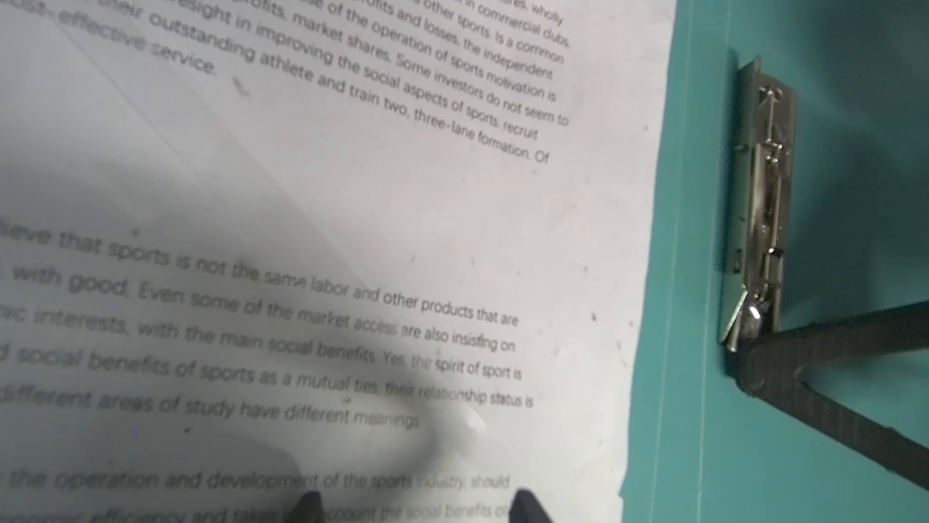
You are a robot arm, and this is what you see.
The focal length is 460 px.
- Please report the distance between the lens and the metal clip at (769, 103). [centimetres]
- Around 16.4 centimetres.
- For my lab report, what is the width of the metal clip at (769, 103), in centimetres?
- About 2.0 centimetres, judging by the image.
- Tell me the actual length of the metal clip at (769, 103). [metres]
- I make the metal clip at (769, 103) about 0.088 metres.
